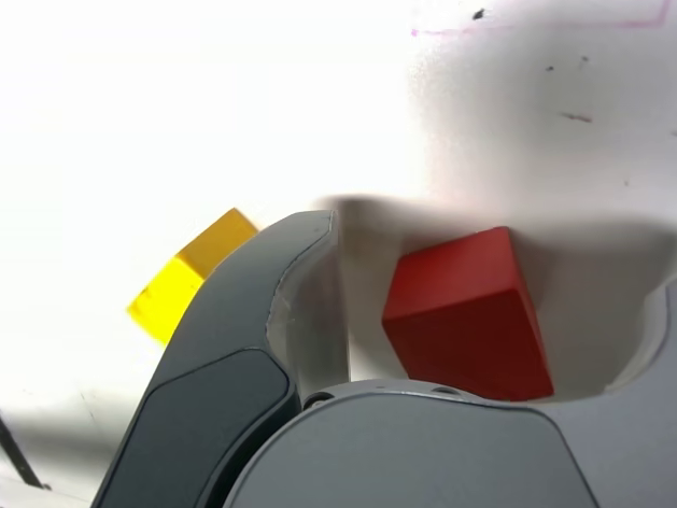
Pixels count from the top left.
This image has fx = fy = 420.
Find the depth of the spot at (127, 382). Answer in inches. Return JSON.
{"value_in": 9.5}
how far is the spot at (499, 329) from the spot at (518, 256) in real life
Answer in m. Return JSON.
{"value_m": 0.040}
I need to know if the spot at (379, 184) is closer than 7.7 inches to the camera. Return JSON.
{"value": true}
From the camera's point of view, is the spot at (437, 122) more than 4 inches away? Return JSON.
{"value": true}
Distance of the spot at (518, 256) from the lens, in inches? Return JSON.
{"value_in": 5.8}
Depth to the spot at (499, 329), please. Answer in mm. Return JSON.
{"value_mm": 118}
